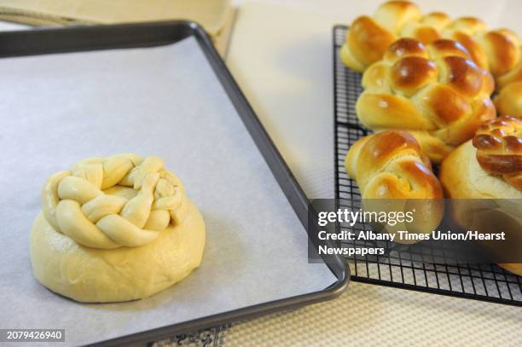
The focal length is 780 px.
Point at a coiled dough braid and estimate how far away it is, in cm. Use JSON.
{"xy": [113, 200], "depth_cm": 76.7}
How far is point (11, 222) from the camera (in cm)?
85.3
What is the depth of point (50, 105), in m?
1.022
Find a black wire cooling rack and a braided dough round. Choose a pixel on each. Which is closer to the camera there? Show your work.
Black wire cooling rack: at (403, 256), depth ~ 86.2 cm
Braided dough round: at (114, 229), depth ~ 75.3 cm
Compare the depths: 75.3 < 86.2
Closer: braided dough round
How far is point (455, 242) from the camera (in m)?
0.880
